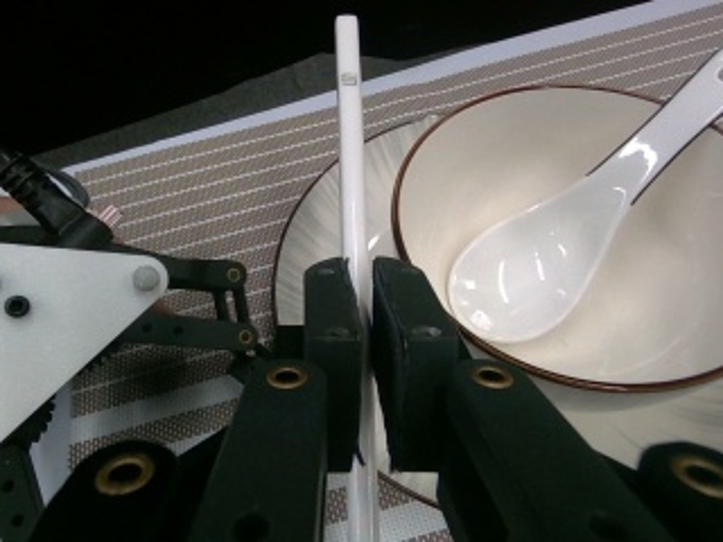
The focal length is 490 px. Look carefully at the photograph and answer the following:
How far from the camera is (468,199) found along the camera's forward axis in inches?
7.74

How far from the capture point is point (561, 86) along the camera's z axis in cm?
18.2

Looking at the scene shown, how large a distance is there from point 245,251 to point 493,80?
0.179m

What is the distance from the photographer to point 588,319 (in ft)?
0.668

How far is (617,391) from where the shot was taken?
0.124m

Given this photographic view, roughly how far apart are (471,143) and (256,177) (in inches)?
5.07

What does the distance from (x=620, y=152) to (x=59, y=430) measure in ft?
0.804

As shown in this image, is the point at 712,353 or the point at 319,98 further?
the point at 319,98

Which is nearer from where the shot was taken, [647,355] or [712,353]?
[712,353]

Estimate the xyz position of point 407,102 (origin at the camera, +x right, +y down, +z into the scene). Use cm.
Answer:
(2.7, -9.9, 29.2)

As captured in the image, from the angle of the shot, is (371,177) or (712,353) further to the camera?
(371,177)

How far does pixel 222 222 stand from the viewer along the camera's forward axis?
25.3 cm

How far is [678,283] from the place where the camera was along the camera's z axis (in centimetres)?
18.1

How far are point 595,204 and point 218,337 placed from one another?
0.459 feet

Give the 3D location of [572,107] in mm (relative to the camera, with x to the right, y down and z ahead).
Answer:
(76, -59, 184)

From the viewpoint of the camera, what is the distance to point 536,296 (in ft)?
0.600

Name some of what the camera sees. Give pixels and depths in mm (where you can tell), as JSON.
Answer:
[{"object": "thin white chopstick", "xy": [349, 159]}, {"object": "white bowl", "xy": [701, 281], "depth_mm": 173}, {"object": "white spoon", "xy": [565, 231], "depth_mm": 184}, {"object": "white plate", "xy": [317, 222], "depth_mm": 219}]

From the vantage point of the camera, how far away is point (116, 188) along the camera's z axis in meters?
0.271
